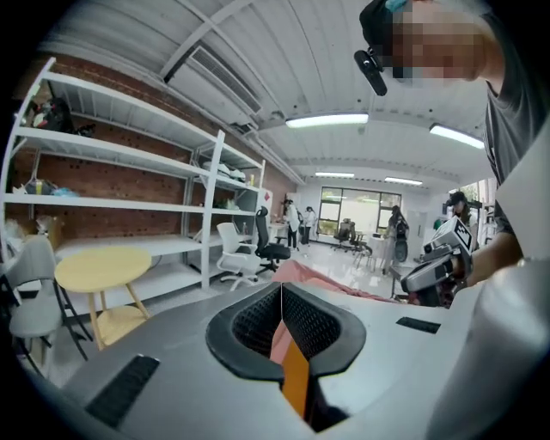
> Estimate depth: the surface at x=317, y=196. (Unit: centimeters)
551.1 centimeters
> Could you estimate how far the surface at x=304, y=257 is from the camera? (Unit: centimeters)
335.2 centimeters
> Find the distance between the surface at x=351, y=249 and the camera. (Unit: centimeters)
451.1 centimeters
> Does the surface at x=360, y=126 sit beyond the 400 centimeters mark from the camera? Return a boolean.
false
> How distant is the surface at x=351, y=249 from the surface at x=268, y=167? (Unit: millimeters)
4198 millimeters
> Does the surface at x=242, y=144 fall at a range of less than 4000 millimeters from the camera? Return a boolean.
true
